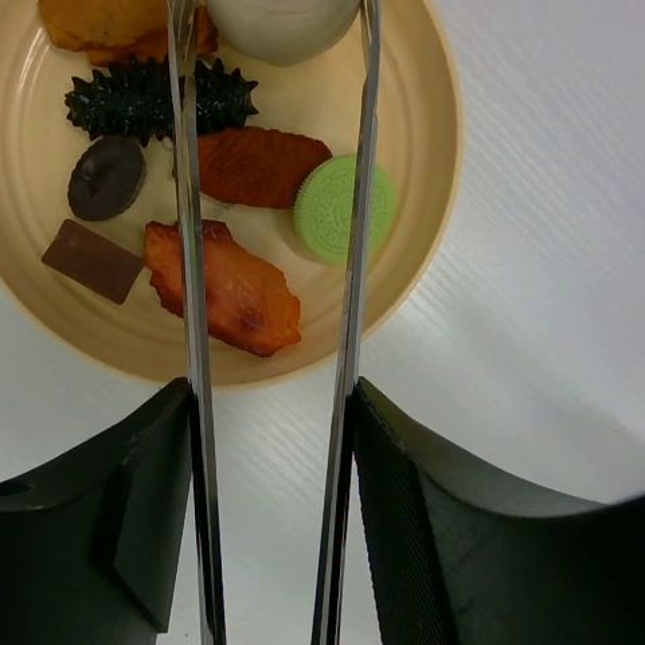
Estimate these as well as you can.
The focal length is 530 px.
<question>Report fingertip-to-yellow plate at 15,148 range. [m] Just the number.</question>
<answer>0.150</answer>
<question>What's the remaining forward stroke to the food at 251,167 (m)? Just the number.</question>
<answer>0.102</answer>
